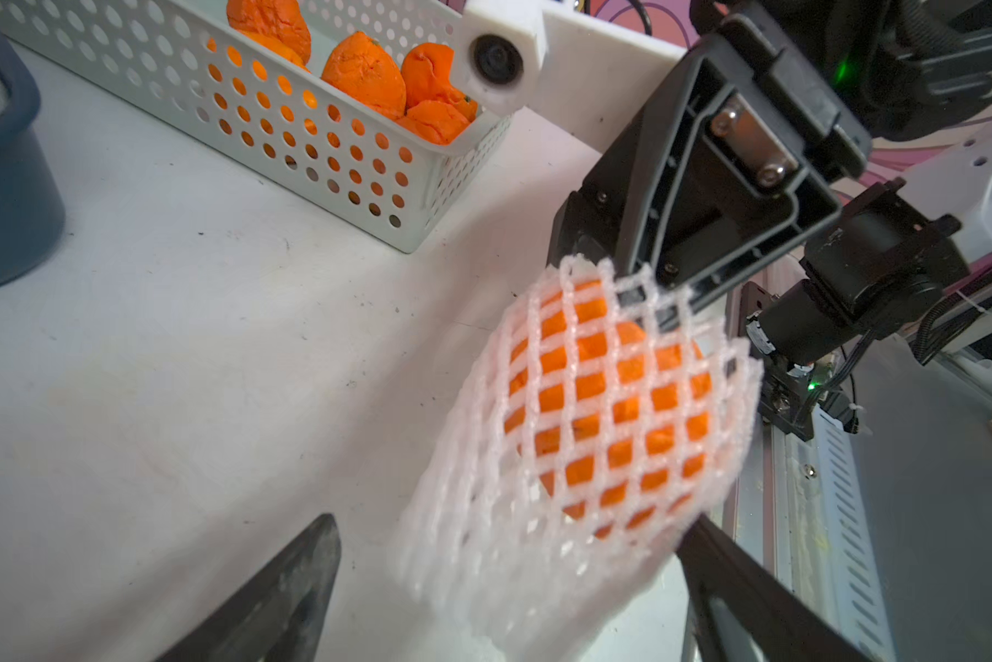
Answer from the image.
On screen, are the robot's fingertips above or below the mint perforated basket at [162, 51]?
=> Below.
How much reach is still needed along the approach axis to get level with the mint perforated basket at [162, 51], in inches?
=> 7.5 inches.
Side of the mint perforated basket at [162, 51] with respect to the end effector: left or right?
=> Left.
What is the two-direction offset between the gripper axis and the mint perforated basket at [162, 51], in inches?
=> Left by 7.7 inches and up by 4.8 inches.
